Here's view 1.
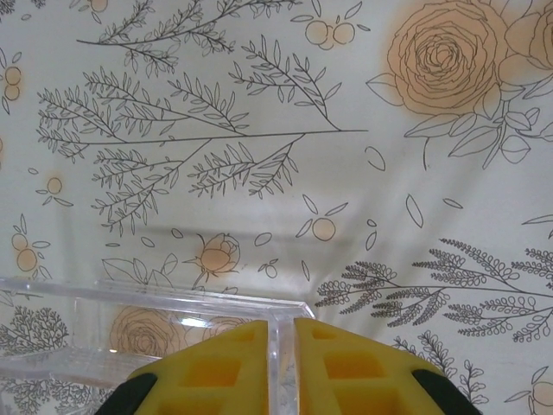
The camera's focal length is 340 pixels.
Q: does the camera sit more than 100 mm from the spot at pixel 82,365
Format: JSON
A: {"value": true}
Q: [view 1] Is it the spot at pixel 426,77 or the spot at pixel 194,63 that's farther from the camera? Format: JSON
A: {"value": "spot at pixel 194,63"}
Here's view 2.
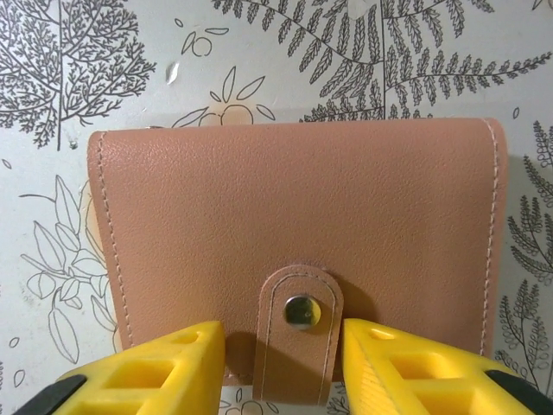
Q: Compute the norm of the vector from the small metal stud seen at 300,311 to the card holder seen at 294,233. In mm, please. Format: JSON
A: {"value_mm": 19}
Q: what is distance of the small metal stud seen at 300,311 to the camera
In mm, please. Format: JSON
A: {"value_mm": 84}
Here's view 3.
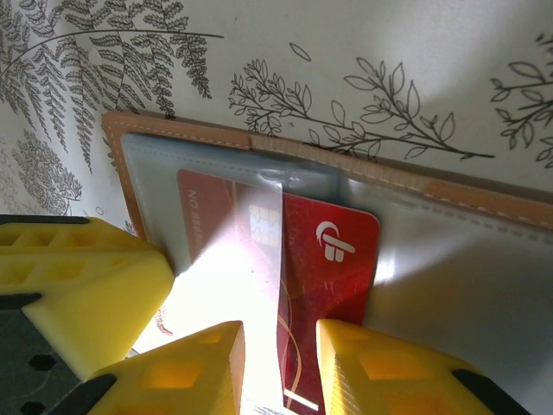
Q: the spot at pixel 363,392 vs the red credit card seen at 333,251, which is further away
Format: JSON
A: {"value": "red credit card seen at 333,251"}
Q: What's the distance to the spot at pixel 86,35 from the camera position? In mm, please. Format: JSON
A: {"value_mm": 108}
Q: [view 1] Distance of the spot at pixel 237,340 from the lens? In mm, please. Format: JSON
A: {"value_mm": 78}
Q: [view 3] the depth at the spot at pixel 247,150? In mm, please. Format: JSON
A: {"value_mm": 87}
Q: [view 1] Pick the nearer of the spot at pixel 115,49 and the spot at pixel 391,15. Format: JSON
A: {"value": "spot at pixel 391,15"}
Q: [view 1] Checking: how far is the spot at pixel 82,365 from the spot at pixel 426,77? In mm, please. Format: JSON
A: {"value_mm": 201}
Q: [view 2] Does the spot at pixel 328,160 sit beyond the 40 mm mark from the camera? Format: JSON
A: {"value": true}
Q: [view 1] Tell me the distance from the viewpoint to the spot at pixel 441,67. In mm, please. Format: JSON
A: {"value_mm": 122}
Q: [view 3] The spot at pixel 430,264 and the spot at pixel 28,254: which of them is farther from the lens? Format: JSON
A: {"value": "spot at pixel 28,254"}
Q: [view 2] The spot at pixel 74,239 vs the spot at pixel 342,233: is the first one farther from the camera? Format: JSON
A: {"value": true}
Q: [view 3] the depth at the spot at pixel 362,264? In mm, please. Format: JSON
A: {"value_mm": 81}
